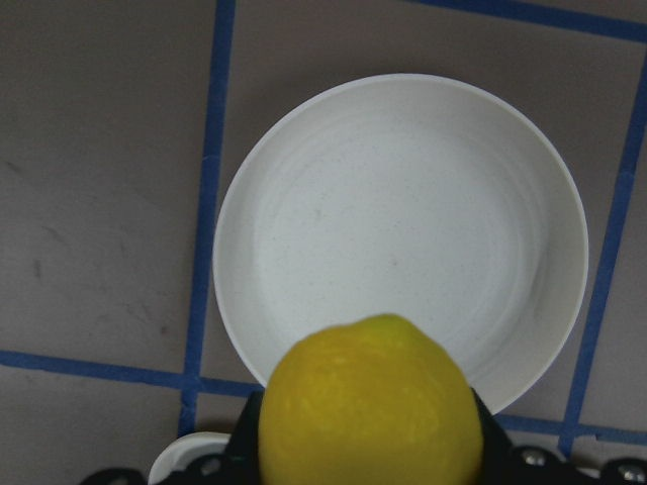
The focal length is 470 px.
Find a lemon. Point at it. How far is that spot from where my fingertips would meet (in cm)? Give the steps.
Where the fingertips would meet: at (360, 411), depth ≈ 16.0 cm
Lemon: at (367, 404), depth ≈ 11.6 cm
Forward = object depth − fingertip depth = 11.6 − 16.0 = -4.4 cm
Right of the fingertips ≈ -0.1 cm
Down from the fingertips ≈ -1.8 cm
Straight-line distance = √(forward² + right² + down²) = √((-4.4)² + (-0.1)² + (-1.8)²) = 4.8 cm
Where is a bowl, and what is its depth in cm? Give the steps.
Location: (405, 196)
Edges: (219, 214), (588, 258)
Size in pixels = √((588 − 219)² + (258 − 214)²) = 372 px
Real size ≈ 19.9 cm
Depth = focal length × real size ÷ size in pixels = 470 × 19.9 ÷ 372 = 25.1 cm
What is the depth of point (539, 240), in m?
0.266
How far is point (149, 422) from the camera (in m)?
0.289
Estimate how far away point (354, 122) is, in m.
0.253
